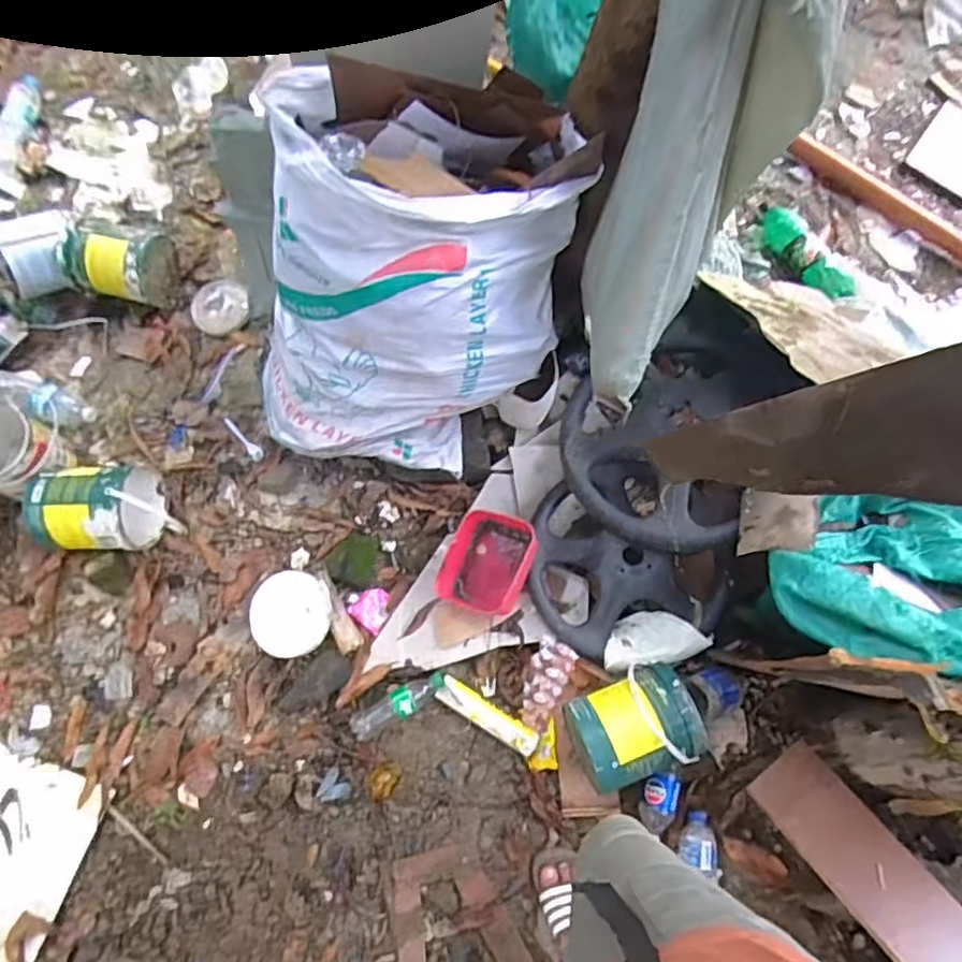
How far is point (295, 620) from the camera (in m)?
1.35
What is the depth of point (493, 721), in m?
1.27
